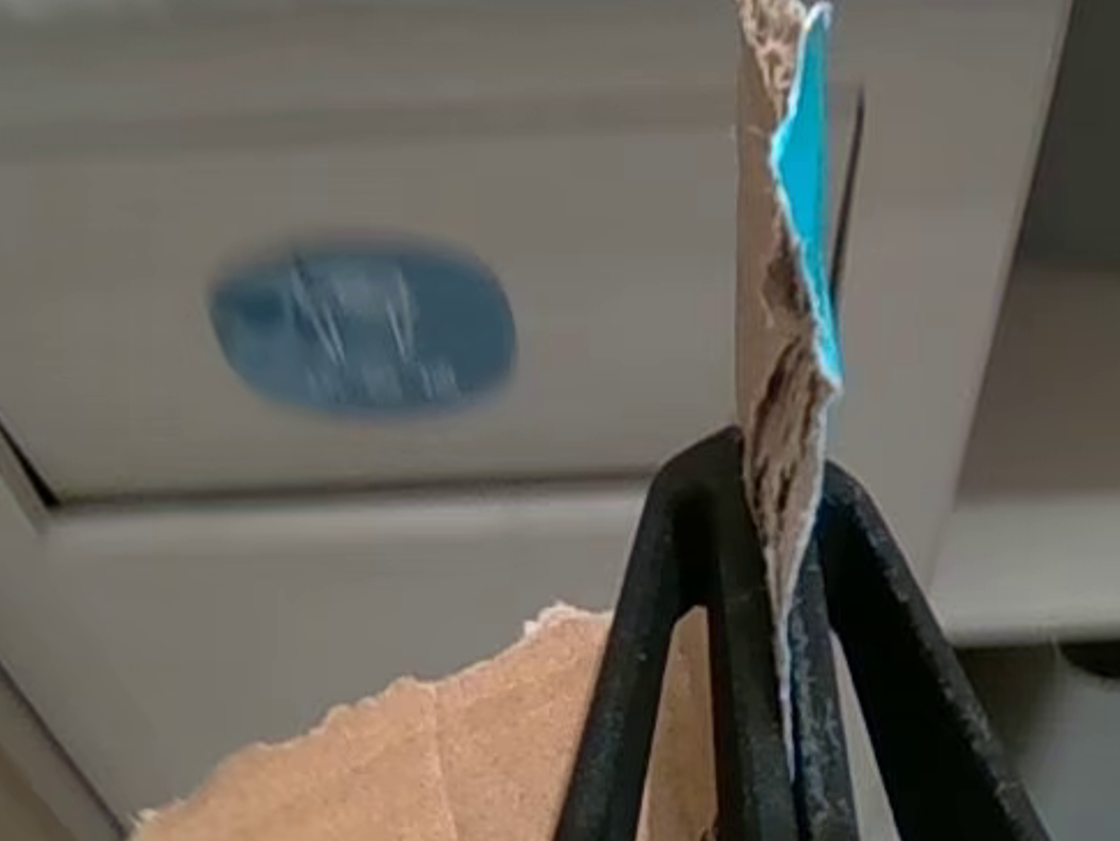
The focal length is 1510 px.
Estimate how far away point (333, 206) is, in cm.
45.1
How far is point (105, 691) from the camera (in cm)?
68.5
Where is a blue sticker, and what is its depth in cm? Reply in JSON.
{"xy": [361, 319], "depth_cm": 50.1}
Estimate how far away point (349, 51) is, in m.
0.397
